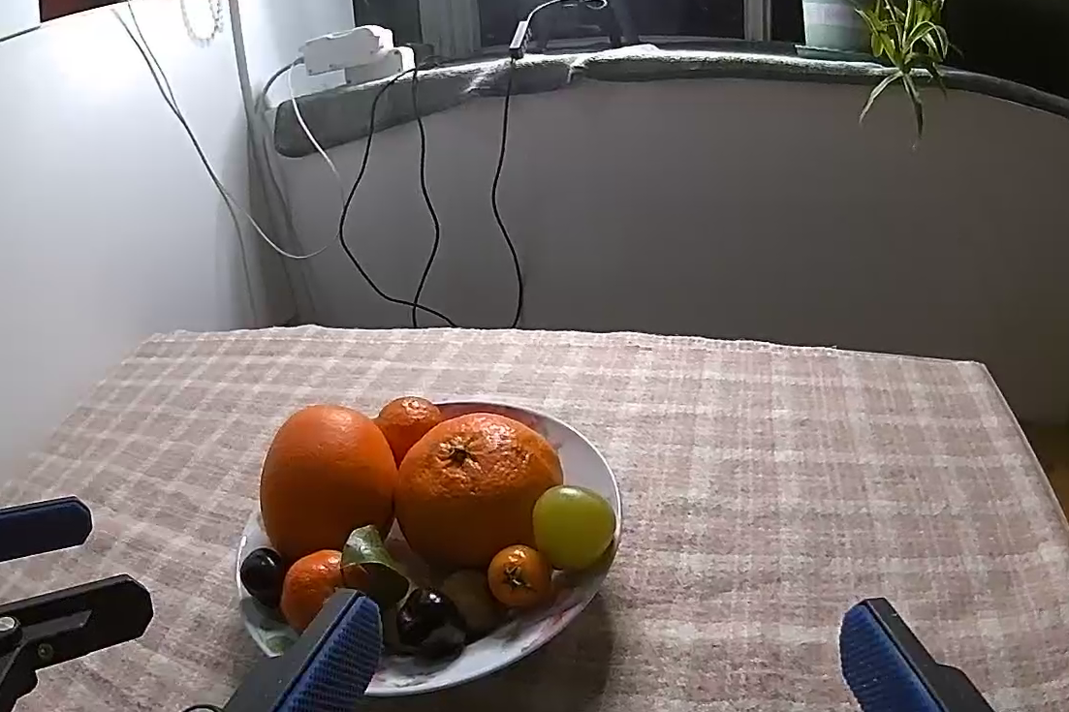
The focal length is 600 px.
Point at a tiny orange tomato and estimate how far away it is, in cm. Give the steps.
Pixel: (520, 576)
Endpoints: (505, 548), (534, 607)
Span in pixels = √((534 − 505)² + (607 − 548)²) = 66 px
True span ≈ 2.5 cm
Distance from the camera = focal length × true span ÷ span in pixels = 600 × 2.5 ÷ 66 = 22.7 cm
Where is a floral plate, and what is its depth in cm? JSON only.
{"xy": [591, 461], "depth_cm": 27.9}
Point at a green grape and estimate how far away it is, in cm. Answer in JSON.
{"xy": [573, 524], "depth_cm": 22.1}
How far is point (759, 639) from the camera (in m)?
0.231
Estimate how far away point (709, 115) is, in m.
0.576
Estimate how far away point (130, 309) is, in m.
0.511
